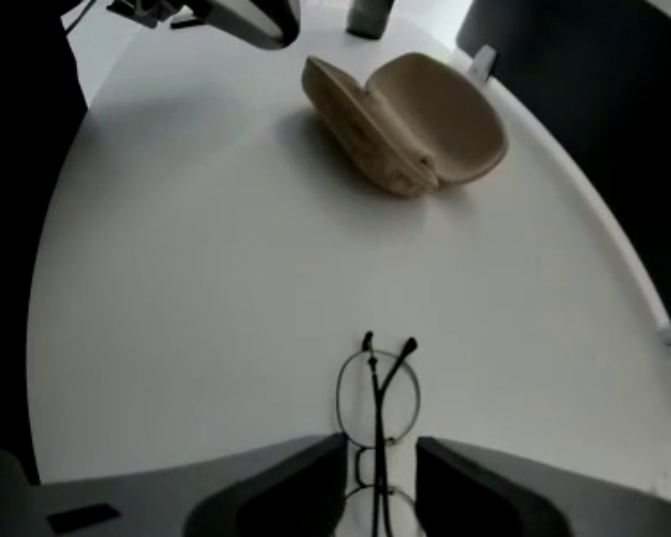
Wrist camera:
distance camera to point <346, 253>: 18.2 centimetres
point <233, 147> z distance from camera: 22.3 centimetres
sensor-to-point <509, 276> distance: 19.2 centimetres
